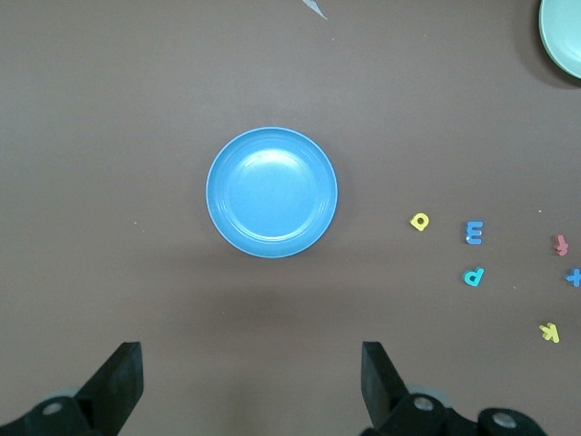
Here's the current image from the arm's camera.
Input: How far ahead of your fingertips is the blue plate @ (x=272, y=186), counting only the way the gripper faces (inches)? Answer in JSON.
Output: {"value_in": 16.5}
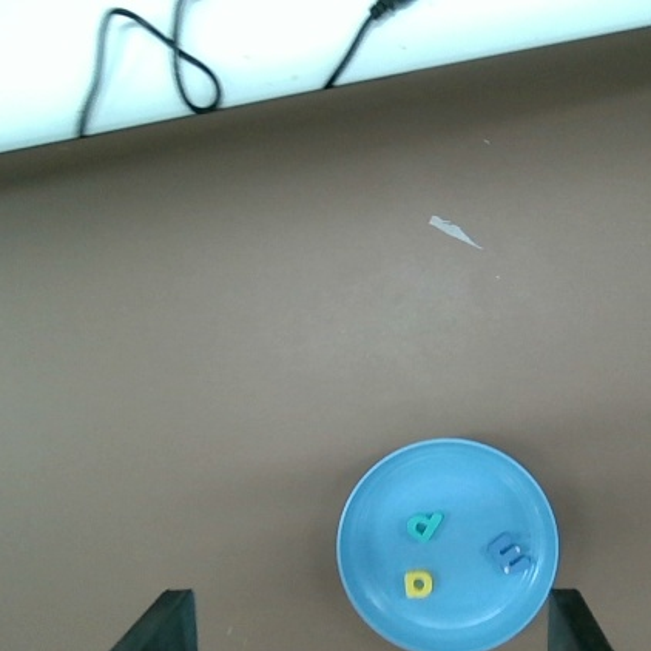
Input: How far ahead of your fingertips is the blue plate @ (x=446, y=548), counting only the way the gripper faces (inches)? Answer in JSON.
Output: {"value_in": 14.8}
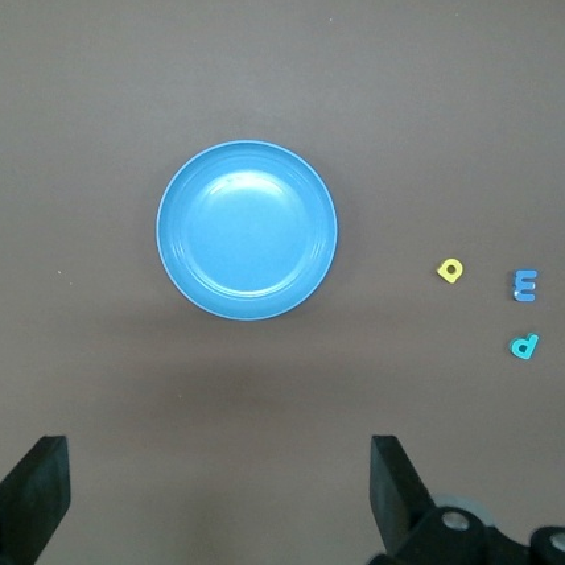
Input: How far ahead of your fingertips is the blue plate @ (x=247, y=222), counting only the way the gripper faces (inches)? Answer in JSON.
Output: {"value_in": 16.5}
